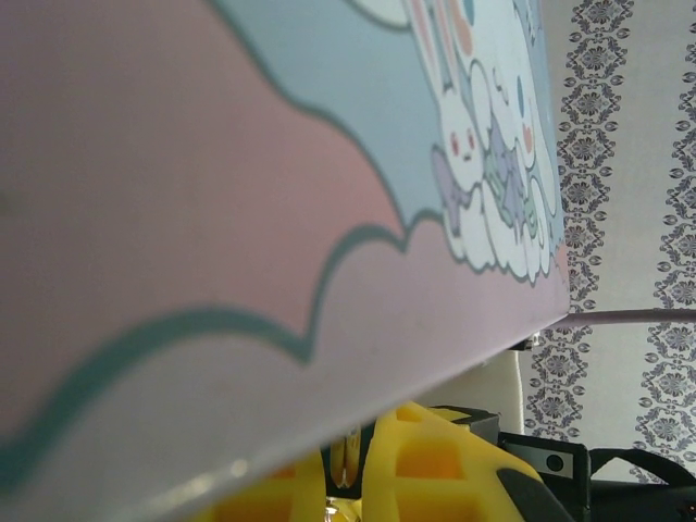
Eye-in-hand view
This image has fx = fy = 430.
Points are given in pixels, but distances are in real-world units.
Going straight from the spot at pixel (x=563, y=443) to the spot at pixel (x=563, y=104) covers 21.6 in.
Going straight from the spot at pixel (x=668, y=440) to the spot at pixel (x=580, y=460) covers 21.1 in.
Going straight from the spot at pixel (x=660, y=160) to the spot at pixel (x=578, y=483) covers 21.6 in.
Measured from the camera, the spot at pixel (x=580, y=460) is 6.3 in away.
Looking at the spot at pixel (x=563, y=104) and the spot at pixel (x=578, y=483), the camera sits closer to the spot at pixel (x=578, y=483).
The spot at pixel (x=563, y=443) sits 6.5 in from the camera.
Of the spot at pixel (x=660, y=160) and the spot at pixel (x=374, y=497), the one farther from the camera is the spot at pixel (x=660, y=160).
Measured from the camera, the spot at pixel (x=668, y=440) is 21.6 in away.
